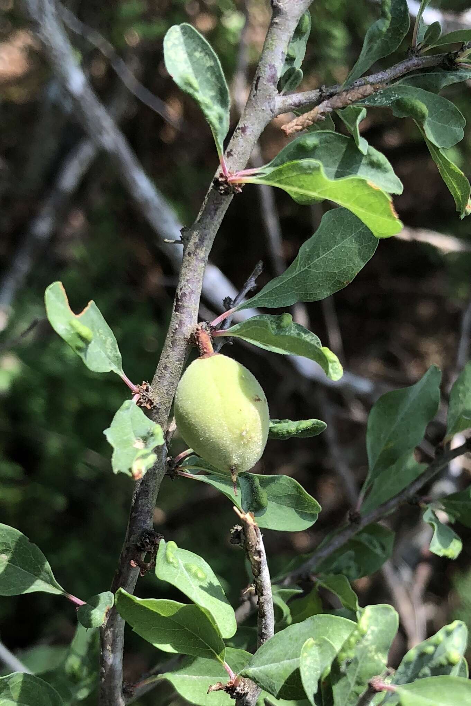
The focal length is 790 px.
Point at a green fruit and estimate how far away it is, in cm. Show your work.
Pixel: (222, 414)
Edge pixels: (202, 357), (242, 470)
Size in pixels = √((242 - 202)² + (470 - 357)²) = 120 px
Actual size ≈ 2.3 cm
Depth = focal length × actual size / size in pixels = 790 × 2.3 / 120 = 15.1 cm
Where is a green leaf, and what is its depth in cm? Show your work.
Pixel: (335, 191)
Edge pixels: (265, 168), (402, 225)
Size in pixels = √((402 - 265)² + (225 - 168)²) = 148 px
Actual size ≈ 2.7 cm
Depth = focal length × actual size / size in pixels = 790 × 2.7 / 148 = 14.4 cm
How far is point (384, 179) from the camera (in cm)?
15.6
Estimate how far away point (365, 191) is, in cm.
14.0
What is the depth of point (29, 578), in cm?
18.0
